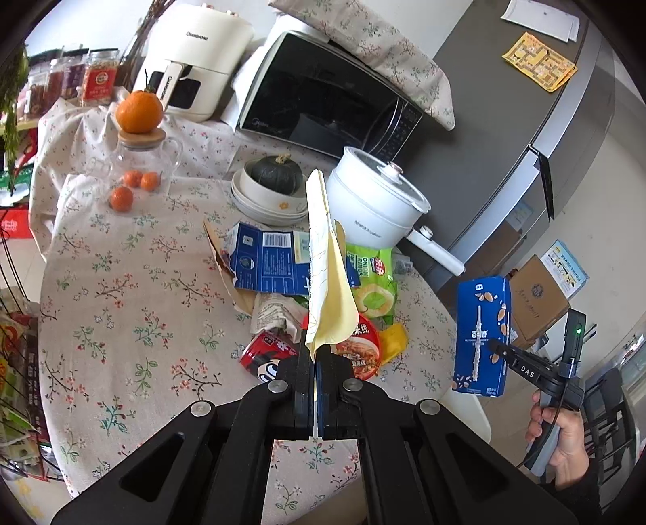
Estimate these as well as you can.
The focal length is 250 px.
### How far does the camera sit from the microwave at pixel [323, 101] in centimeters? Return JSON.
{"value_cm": 47.7}

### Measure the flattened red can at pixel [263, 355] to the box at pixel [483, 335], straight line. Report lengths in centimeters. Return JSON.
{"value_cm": 32.6}

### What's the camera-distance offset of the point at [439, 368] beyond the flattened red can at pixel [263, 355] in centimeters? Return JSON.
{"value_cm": 17.7}

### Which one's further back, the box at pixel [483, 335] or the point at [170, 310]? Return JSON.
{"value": "box at pixel [483, 335]"}

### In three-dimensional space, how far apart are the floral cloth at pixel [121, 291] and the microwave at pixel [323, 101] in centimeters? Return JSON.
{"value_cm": 54.9}

